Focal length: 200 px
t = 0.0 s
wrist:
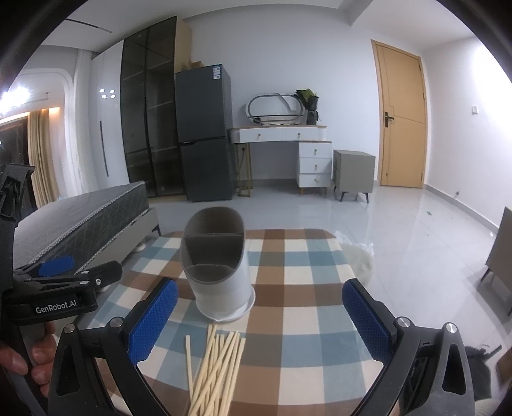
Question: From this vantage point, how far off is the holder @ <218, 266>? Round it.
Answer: around 0.3 metres

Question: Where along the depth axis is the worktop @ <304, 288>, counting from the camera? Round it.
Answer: around 0.4 metres

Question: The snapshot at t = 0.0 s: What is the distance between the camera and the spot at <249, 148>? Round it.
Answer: around 2.2 metres

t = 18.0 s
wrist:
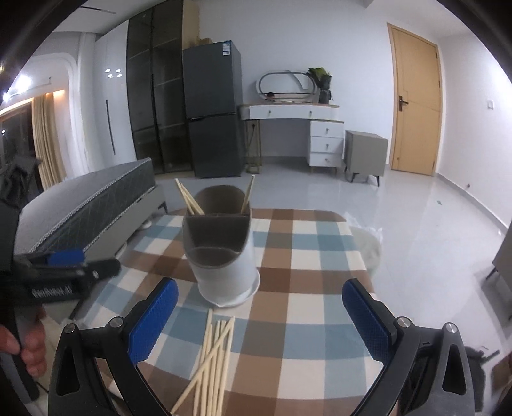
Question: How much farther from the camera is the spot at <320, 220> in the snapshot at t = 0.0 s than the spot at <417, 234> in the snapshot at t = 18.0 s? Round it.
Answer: 0.5 metres

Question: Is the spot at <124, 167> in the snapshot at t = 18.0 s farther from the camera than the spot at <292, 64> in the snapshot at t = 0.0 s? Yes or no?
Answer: no

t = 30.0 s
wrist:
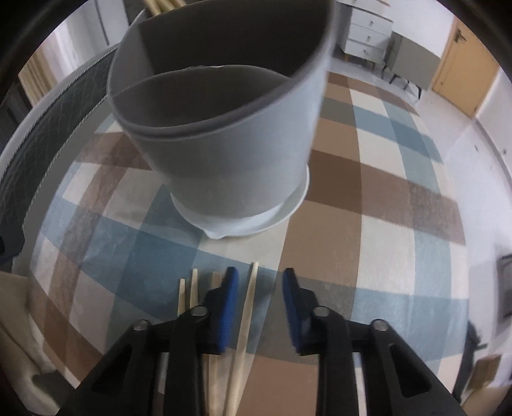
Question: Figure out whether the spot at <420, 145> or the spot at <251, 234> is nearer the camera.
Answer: the spot at <251, 234>

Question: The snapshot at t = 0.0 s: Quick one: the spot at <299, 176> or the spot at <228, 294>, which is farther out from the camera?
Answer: the spot at <299, 176>

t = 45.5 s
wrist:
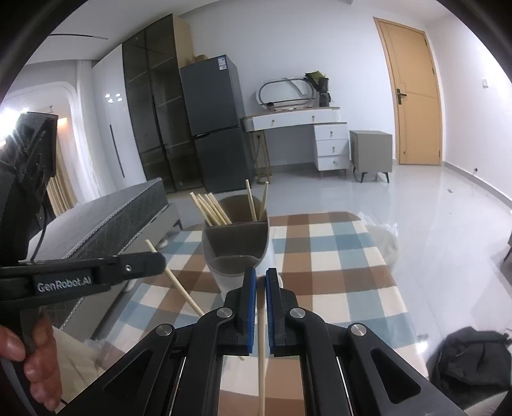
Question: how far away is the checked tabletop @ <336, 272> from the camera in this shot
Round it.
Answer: around 0.4 metres

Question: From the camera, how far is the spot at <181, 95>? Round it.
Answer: around 1.6 metres

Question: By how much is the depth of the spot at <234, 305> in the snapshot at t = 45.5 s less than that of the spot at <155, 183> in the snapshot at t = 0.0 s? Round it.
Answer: 1.9 metres

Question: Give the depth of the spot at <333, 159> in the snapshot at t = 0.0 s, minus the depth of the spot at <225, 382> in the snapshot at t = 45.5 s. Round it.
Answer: 1.7 metres

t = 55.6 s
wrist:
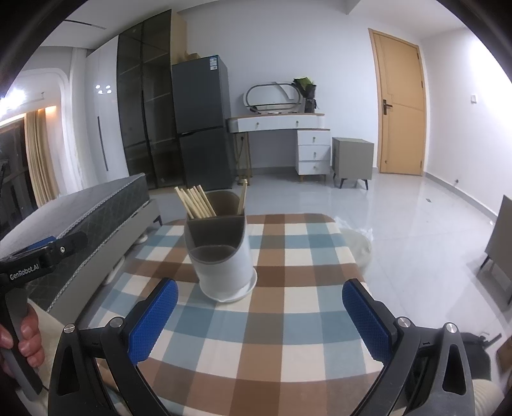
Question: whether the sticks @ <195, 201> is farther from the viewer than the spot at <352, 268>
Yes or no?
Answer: no

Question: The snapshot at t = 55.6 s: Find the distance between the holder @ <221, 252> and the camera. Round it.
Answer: around 0.3 metres

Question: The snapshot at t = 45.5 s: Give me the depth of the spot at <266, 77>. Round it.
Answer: around 1.8 metres

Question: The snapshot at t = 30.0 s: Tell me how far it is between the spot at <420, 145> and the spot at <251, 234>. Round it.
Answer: around 0.3 metres

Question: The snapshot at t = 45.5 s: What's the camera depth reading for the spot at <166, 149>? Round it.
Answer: around 1.9 metres

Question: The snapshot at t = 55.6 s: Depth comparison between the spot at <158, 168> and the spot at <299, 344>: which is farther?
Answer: the spot at <158, 168>

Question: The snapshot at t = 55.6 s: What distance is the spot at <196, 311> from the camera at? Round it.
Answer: around 0.3 metres

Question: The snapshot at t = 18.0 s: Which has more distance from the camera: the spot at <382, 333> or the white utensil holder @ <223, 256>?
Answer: the white utensil holder @ <223, 256>

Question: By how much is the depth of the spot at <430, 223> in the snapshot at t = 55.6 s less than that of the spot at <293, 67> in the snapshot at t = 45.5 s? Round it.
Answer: 0.6 metres

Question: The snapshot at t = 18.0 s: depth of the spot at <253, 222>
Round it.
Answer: around 0.6 metres

